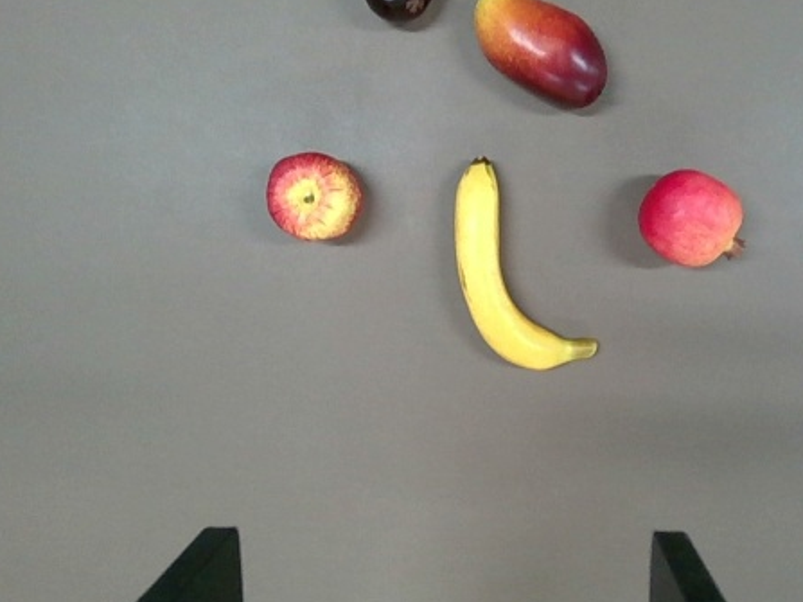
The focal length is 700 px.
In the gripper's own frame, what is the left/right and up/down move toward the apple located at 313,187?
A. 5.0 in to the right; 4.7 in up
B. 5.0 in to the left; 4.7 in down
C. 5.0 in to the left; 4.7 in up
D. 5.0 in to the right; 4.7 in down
C
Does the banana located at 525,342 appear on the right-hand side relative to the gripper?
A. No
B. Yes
B
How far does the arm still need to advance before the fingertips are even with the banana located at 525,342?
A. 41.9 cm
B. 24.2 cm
A
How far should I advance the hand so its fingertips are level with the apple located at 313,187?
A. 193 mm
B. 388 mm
B
